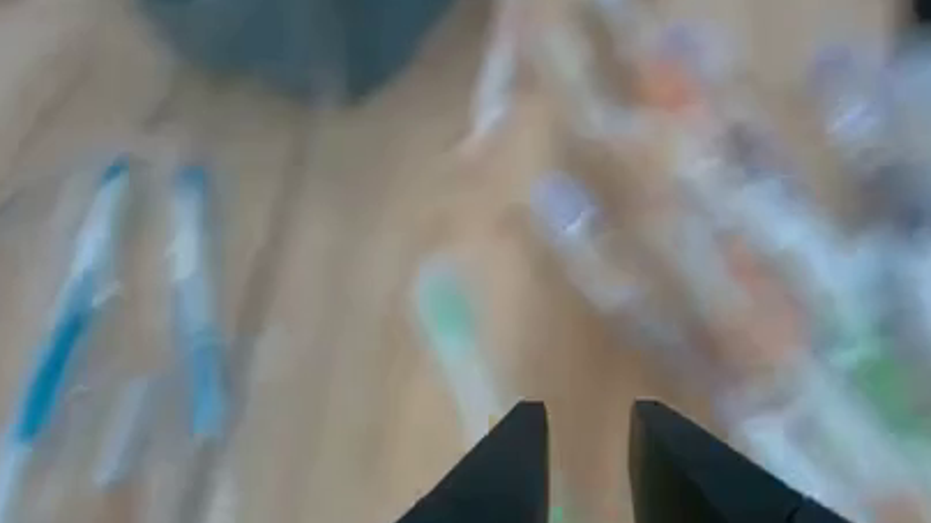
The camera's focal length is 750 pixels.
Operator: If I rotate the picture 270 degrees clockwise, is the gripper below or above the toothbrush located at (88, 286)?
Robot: above
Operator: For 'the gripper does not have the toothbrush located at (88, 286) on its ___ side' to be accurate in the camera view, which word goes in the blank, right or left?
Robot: right
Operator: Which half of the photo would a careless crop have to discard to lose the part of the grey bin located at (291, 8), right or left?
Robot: left
